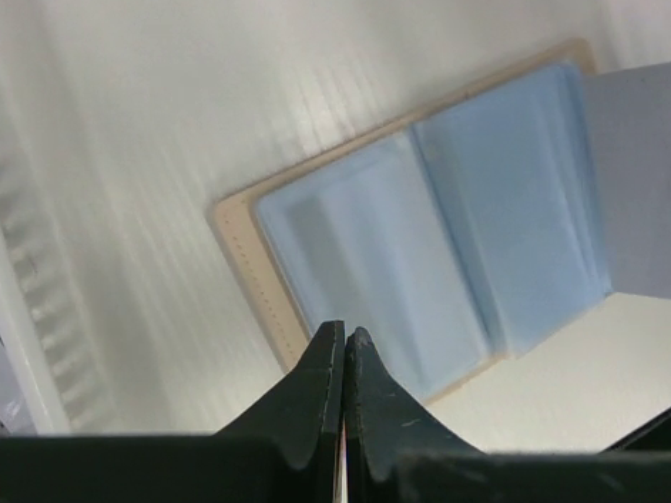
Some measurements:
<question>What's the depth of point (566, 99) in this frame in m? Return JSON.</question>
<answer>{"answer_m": 0.217}</answer>
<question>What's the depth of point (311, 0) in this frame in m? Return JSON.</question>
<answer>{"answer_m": 0.187}</answer>
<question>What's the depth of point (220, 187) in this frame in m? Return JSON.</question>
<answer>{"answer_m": 0.186}</answer>
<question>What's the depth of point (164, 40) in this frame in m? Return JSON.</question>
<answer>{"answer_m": 0.175}</answer>
